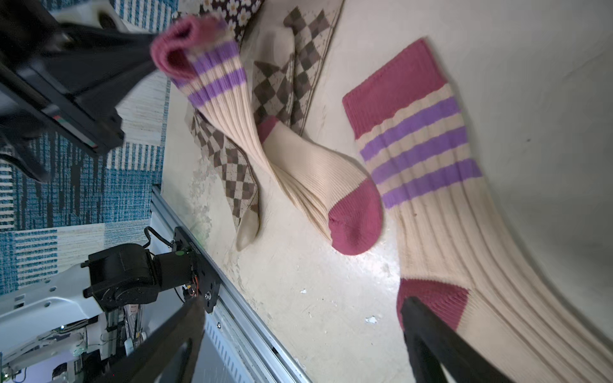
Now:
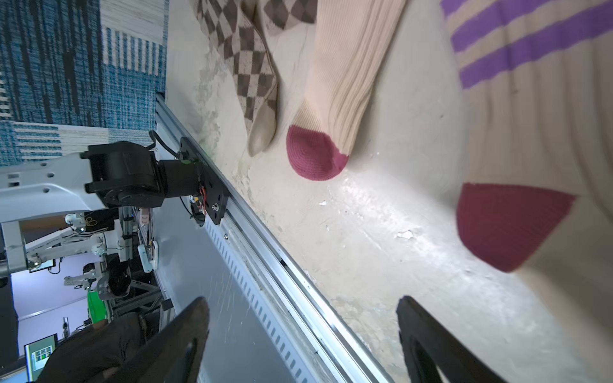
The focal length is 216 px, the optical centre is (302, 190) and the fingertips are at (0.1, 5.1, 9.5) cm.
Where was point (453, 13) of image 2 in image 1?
[369, 160]
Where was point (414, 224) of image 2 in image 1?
[376, 310]
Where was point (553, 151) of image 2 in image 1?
[447, 257]
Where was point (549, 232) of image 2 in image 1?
[459, 320]
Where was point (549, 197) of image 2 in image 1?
[454, 290]
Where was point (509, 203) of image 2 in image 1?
[429, 297]
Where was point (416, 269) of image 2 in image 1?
[384, 352]
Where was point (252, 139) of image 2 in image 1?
[239, 237]
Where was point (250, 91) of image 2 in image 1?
[236, 194]
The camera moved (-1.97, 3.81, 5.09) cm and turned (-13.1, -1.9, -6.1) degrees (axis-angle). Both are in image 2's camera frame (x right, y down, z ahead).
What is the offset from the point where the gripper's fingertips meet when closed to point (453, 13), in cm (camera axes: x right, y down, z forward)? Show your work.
Match in image 1: (369, 160)
Lens distortion: small
With the camera's turn undone = (369, 160) rotated by (13.1, 1.9, 6.1) degrees = (387, 115)
Disparity in y = 115 - 13 = 102 px
Pixels from centre = 115 - 190 = -75 px
Depth = (focal length × move down - pixels from centre × move ahead) / disparity = (216 × 3.81 - (-75) × 5.09) / 102 = (822.96 - (-381.75)) / 102 = 1204.71 / 102 = 11.8 cm
Right of the camera ≈ 8.3 cm
Down from the camera ≈ -9.1 cm
Offset = (right, down, depth) - fingertips = (8.3, -9.1, 11.8) - (0.1, 5.1, 9.5) = (8.2, -14.2, 2.3) cm
Between the fingers? no
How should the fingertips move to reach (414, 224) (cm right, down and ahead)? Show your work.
Match in image 1: (376, 310)
Lens distortion: small
With the camera's turn undone = (376, 310) rotated by (13.1, 1.9, 6.1) degrees = (367, 259)
Disparity in x = 367 - 414 = -47 px
Pixels from centre = 367 - 302 = 65 px
Depth = (focal length × move right - pixels from centre × move ahead) / disparity = (216 × (-1.97) - 65 × 5.09) / (-47) = (-425.52 - 330.85) / (-47) = -756.37 / (-47) = 16.1 cm
Right of the camera = (x - centre x) × depth / focal length = (414 - 302) × 16.1 / 216 = 8.3 cm
Down from the camera = (y - centre y) × depth / focal length = (224 - 190) × 16.1 / 216 = 2.5 cm
Offset = (right, down, depth) - fingertips = (8.3, 2.5, 16.1) - (0.1, 5.1, 9.5) = (8.2, -2.6, 6.6) cm
Between the fingers? no
